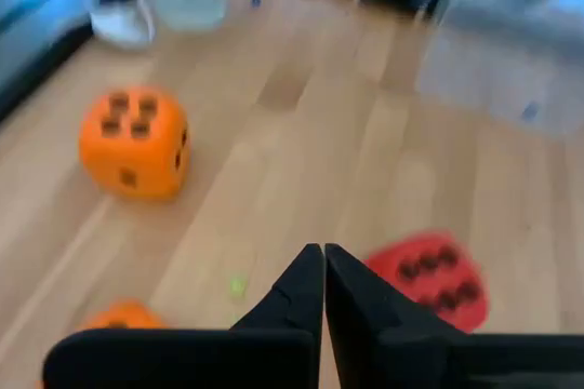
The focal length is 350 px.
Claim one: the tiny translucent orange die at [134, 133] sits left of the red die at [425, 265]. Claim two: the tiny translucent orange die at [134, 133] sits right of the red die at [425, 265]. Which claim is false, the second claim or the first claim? The second claim
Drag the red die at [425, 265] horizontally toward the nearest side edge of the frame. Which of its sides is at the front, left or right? Right
